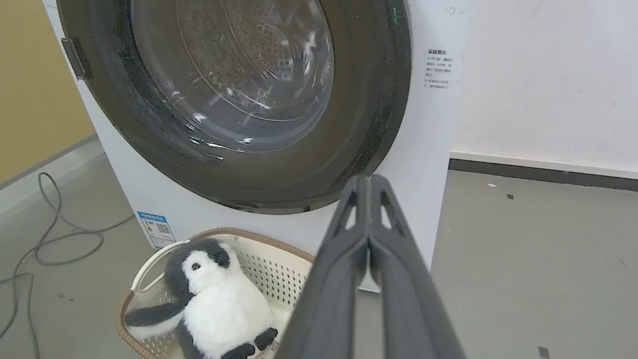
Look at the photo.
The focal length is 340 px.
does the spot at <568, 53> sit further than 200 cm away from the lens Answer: no
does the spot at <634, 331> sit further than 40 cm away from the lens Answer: yes
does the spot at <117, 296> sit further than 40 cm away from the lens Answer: yes
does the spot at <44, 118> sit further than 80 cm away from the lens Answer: yes
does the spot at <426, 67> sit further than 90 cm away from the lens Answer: no
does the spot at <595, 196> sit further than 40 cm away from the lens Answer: yes
